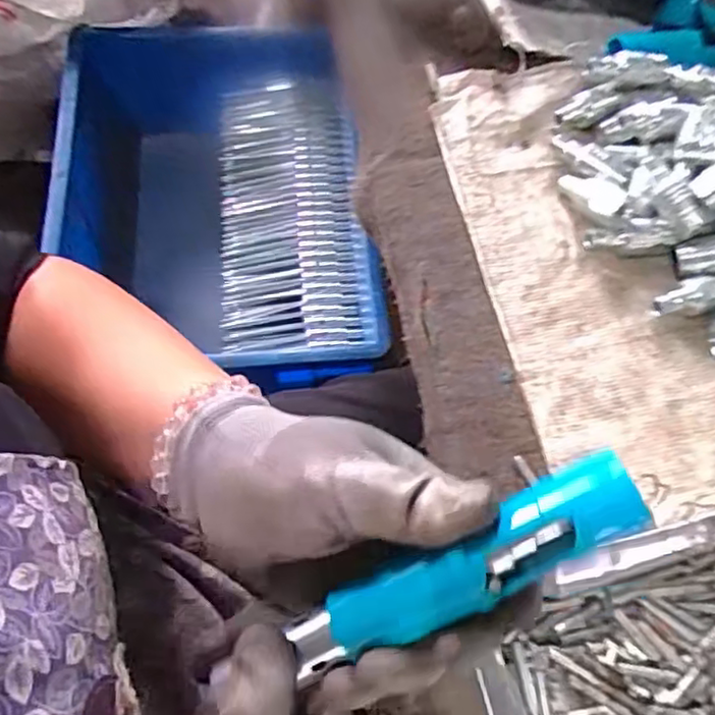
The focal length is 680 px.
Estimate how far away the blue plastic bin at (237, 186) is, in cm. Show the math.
Edges: (281, 30), (283, 386)
True size ≈ 35.5 cm
Size in the image = √((283 − 281)² + (386 − 30)²) = 356 px
Distance = focal length × true size / size in the image = 680 × 35.5 / 356 = 67.8 cm
